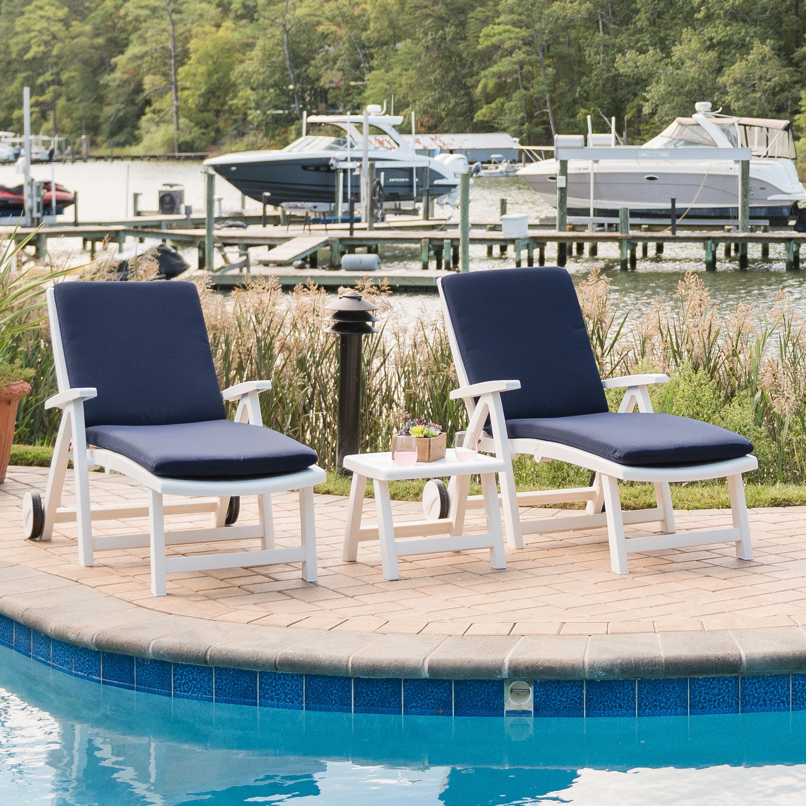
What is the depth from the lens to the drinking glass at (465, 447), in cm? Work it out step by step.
Opposite edges: (465, 430), (465, 461)
True size across the line of sight ≈ 11.8 cm
Size in pixels = 461 - 430 = 31 px
Focal length ≈ 2320 px
Depth = focal length × true size / size in pixels = 2320 × 11.8 / 31 = 883.1 cm
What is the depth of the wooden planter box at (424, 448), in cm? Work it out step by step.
Opposite edges: (391, 451), (446, 446)
True size across the line of sight ≈ 20.0 cm
Size in pixels = √((446 - 391)² + (451 - 446)²) = 55 px
Depth = focal length × true size / size in pixels = 2320 × 20.0 / 55 = 843.6 cm
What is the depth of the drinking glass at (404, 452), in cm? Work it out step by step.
Opposite edges: (404, 434), (404, 466)
True size across the line of sight ≈ 11.4 cm
Size in pixels = 466 - 434 = 32 px
Depth = focal length × true size / size in pixels = 2320 × 11.4 / 32 = 826.5 cm
